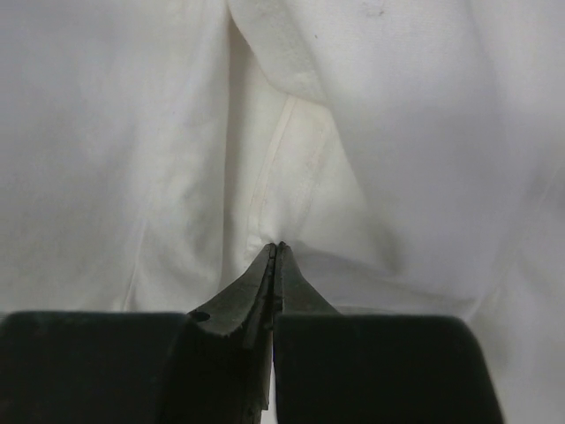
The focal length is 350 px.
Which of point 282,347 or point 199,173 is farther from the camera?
point 199,173

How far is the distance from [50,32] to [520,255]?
0.23 m

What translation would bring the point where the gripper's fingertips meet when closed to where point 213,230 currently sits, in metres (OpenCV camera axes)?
(-0.028, -0.009, 0.002)

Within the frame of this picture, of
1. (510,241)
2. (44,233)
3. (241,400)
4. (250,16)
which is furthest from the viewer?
(44,233)

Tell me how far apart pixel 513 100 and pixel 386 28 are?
67 mm

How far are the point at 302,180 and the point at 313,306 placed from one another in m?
0.07

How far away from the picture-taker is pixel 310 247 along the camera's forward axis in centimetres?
14.8

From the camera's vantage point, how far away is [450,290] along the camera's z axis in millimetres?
145

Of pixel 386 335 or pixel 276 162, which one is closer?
pixel 386 335

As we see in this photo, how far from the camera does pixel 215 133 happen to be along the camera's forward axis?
0.477ft

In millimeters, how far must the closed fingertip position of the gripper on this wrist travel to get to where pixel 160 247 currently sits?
51

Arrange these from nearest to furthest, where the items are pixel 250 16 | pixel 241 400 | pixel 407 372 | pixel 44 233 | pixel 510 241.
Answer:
pixel 407 372 → pixel 241 400 → pixel 250 16 → pixel 510 241 → pixel 44 233

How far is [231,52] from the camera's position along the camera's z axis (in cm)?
14.7

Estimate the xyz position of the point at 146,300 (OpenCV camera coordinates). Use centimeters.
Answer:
(-6.6, 4.1, 15.8)

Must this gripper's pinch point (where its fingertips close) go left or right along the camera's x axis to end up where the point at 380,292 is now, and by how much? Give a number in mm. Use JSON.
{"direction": "right", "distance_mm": 45}

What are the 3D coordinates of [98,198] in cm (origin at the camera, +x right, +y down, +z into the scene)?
(-9.1, -0.6, 16.4)

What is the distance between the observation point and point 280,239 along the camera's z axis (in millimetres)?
149

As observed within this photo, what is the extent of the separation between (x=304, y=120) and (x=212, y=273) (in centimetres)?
7.7

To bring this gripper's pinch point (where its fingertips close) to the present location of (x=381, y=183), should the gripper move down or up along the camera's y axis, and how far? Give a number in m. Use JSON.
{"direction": "up", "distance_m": 0.028}

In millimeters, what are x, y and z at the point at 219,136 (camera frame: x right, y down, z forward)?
(-30, -31, 146)

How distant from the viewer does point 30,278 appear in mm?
167

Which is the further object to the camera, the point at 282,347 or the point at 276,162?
the point at 276,162

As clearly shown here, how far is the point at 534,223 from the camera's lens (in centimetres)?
14.5

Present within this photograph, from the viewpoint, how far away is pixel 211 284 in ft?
0.49

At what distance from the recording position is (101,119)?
160mm

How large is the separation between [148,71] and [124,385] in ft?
0.49
